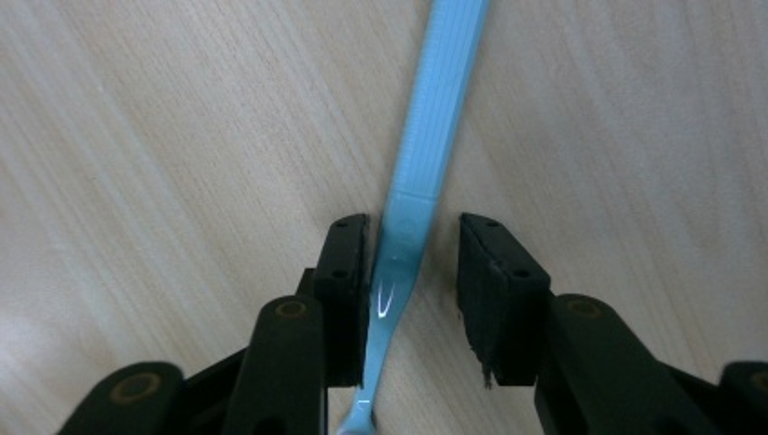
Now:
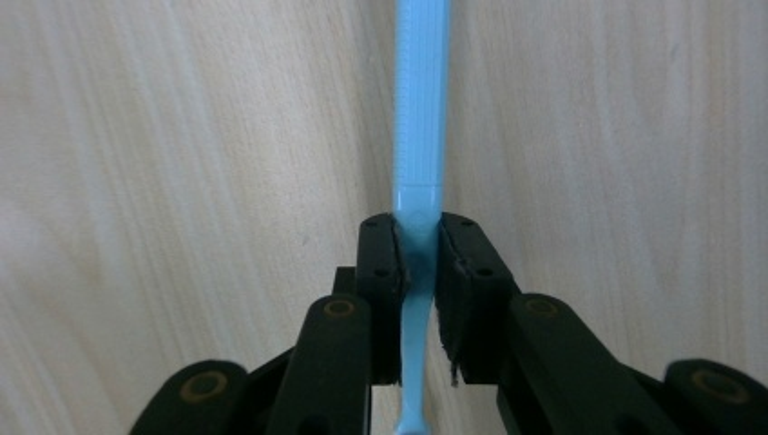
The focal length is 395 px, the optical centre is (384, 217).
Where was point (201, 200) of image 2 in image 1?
[188, 265]
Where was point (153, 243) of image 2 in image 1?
[156, 318]
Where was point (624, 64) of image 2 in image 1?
out of view
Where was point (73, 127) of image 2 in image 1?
[50, 225]
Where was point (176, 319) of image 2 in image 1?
hidden
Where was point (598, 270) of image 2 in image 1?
[627, 240]
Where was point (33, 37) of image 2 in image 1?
out of view
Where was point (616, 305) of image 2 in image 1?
[658, 273]
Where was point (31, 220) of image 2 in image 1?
[42, 321]
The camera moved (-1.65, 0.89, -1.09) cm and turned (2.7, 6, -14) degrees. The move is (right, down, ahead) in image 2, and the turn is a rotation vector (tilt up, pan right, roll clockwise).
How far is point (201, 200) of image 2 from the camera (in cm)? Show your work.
Same point in image 1: (188, 265)
Lens distortion: small
Corrected for the turn = (188, 265) rotated by (-2.7, -6, 14) degrees = (124, 230)
Parallax in x = 124 - 201 = -77 px
Pixels from centre = 124 - 384 = -260 px
Depth = (focal length * move right - pixels from centre * move ahead) / parallax = (395 * (-1.65) - (-260) * (-1.09)) / (-77) = (-651.75 - 283.4) / (-77) = -935.15 / (-77) = 12.1 cm
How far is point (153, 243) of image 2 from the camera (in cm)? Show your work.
Same point in image 1: (156, 318)
Lens distortion: small
Corrected for the turn = (156, 318) rotated by (-2.7, -6, 14) degrees = (72, 277)
Parallax in x = 72 - 153 = -81 px
Pixels from centre = 72 - 384 = -312 px
Depth = (focal length * move right - pixels from centre * move ahead) / parallax = (395 * (-1.65) - (-312) * (-1.09)) / (-81) = (-651.75 - 340.08) / (-81) = -991.83 / (-81) = 12.2 cm
